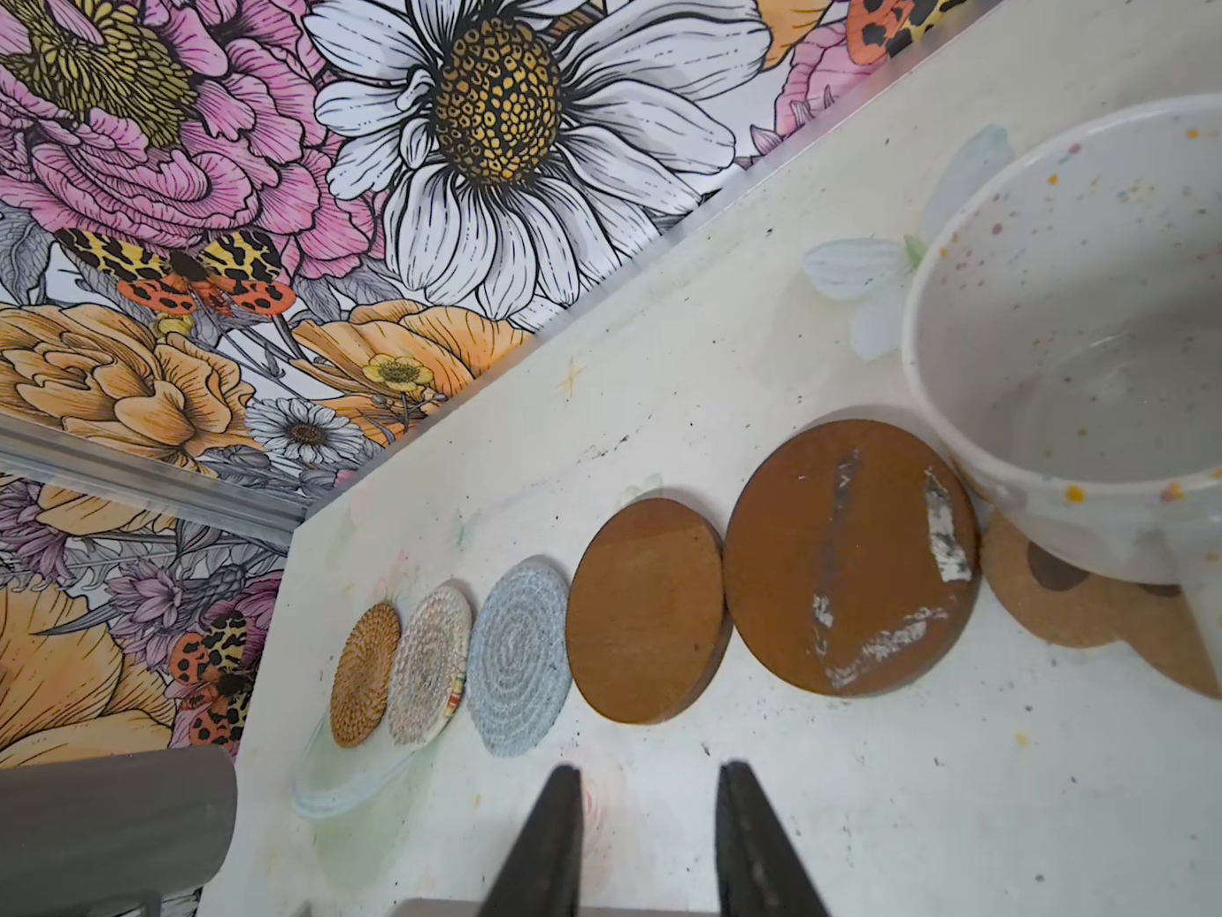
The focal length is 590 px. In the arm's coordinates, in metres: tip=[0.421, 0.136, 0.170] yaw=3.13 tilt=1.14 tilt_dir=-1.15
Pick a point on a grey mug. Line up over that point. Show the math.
Grey mug: pixel (80, 833)
Where the gripper would land: (962, 798)
Offset right in the image ≈ -0.384 m
Offset up in the image ≈ -0.010 m
Image right, in the arm's axes = (cos(yaw), sin(yaw)) = (cos(3.13), sin(3.13)) = (-1.000, 0.012)
Image up, in the arm's axes = (-sin(yaw), cos(yaw)) = (-0.012, -1.000)
Move = offset right × image right + offset up × image up = -0.384 × (-1.000, 0.012) + (-0.010) × (-0.012, -1.000) = (0.384, 0.005) m
Goal = tip + move = (0.421, 0.136) + (0.384, 0.005) = (0.805, 0.141) m
Length of the move = √(0.384² + 0.005²) = 0.384 m
Lined up before moving (within 0.02 m)? 0.384 ≥ 0.02, so no
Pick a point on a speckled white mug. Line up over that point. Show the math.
Speckled white mug: pixel (1175, 335)
Where the gripper would land: (962, 798)
Offset right in the image ≈ 0.100 m
Offset up in the image ≈ 0.121 m
Image right, in the arm's axes = (cos(yaw), sin(yaw)) = (cos(3.13), sin(3.13)) = (-1.000, 0.012)
Image up, in the arm's axes = (-sin(yaw), cos(yaw)) = (-0.012, -1.000)
Move = offset right × image right + offset up × image up = 0.100 × (-1.000, 0.012) + 0.121 × (-0.012, -1.000) = (-0.101, -0.120) m
Goal = tip + move = (0.421, 0.136) + (-0.101, -0.120) = (0.320, 0.016) m
Length of the move = √((-0.101)² + (-0.120)²) = 0.157 m
Lined up before moving (within 0.02 m)? 0.157 ≥ 0.02, so no
